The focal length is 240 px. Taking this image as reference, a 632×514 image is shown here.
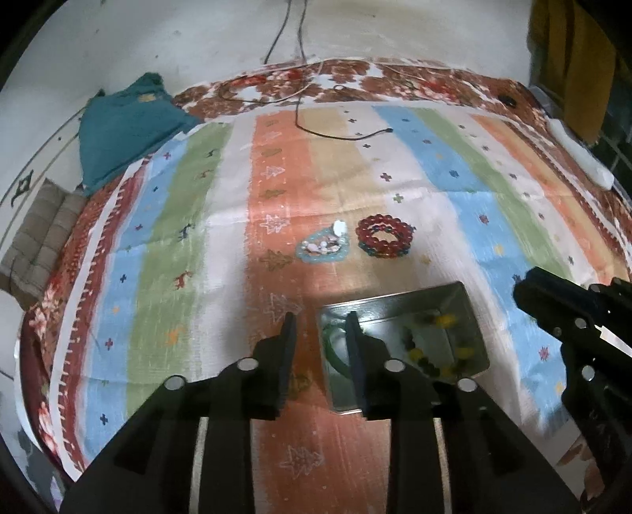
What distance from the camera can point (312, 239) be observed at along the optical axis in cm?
32.2

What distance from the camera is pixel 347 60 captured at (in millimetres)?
685

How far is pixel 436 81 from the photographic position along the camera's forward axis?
652mm

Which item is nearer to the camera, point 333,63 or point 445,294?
point 445,294

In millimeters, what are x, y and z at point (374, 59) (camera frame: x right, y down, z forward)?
(214, -789, 692)

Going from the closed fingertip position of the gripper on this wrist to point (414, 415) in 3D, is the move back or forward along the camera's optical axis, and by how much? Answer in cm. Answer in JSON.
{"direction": "back", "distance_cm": 7.7}

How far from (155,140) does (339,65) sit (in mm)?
682

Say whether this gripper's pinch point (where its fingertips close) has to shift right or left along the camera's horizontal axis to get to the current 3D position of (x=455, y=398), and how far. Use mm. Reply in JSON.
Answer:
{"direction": "right", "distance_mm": 42}

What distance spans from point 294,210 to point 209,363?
0.780ft

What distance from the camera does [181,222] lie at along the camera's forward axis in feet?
1.147

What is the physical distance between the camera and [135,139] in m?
0.488

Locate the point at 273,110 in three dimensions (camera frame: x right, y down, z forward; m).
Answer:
(-0.126, -0.408, 0.563)

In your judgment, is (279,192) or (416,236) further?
(279,192)

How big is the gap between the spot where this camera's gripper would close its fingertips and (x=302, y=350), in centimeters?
12.2

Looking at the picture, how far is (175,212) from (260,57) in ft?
2.497

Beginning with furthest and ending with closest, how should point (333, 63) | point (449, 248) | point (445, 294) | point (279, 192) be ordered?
point (333, 63), point (279, 192), point (449, 248), point (445, 294)

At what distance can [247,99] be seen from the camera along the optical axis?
0.625 metres

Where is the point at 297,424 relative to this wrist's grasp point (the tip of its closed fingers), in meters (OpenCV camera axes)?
(-0.022, 0.121, 0.062)

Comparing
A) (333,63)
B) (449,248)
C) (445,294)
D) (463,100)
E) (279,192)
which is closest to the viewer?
(445,294)

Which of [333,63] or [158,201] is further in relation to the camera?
[333,63]

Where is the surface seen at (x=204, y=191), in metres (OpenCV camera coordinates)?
(-0.209, -0.125, 0.390)

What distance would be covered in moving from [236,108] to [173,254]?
0.547 metres

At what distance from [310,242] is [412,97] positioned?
0.672 m

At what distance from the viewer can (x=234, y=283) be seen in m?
0.285

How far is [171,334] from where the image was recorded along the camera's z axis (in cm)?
24.9

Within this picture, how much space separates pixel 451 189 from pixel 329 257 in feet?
0.821

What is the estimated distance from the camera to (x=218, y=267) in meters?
0.300
